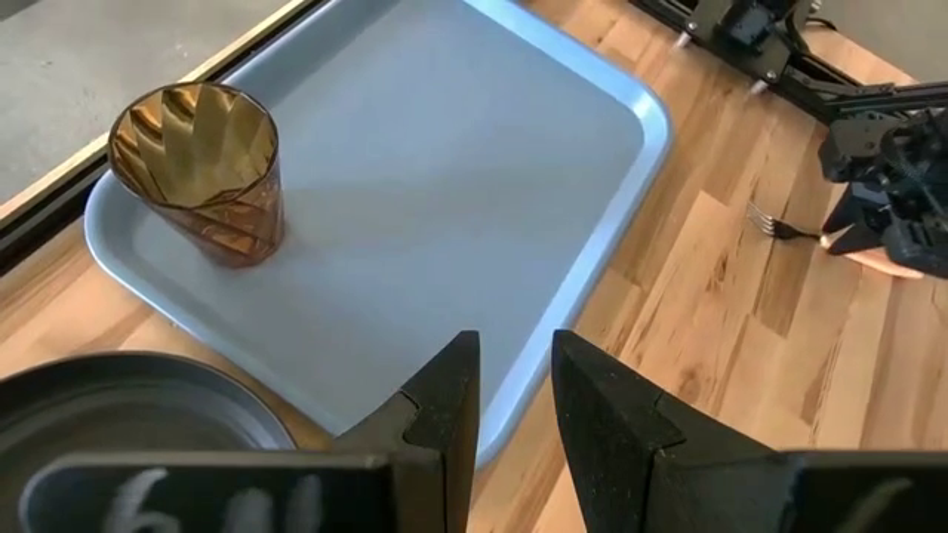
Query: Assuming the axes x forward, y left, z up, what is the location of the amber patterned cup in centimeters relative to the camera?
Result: (30.6, 18.3, 8.7)
